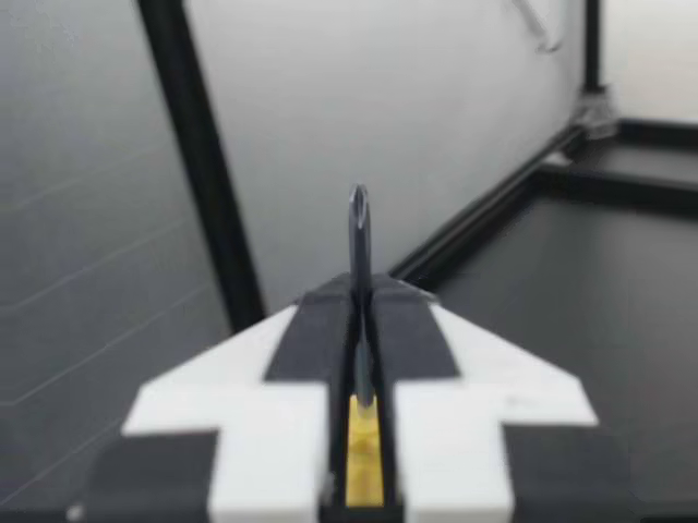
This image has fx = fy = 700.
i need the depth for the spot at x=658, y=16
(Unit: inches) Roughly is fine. About 32 in.
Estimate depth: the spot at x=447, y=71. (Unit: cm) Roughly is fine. About 61 cm.
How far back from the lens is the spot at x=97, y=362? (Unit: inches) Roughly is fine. About 16 in.
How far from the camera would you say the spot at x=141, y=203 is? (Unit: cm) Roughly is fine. About 40 cm.
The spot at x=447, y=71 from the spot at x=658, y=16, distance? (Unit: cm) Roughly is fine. About 35 cm.
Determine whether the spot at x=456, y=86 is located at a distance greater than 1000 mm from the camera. No.
